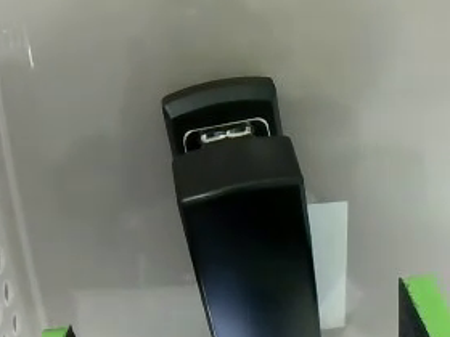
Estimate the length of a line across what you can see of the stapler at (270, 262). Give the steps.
Physical span ≈ 2.9 cm
Endpoints: (195, 275), (313, 256)
Apparent span = √((313 - 195)² + (275 - 256)²) = 120 px
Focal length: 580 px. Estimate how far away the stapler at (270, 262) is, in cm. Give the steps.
Distance = focal length × physical span / apparent span = 580 × 2.9 / 120 = 14.0 cm
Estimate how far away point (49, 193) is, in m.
0.174
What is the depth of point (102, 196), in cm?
17.7
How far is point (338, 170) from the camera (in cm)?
18.6
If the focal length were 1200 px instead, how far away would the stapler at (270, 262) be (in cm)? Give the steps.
Distance = focal length × physical span / apparent span = 1200 × 2.9 / 120 = 29.0 cm
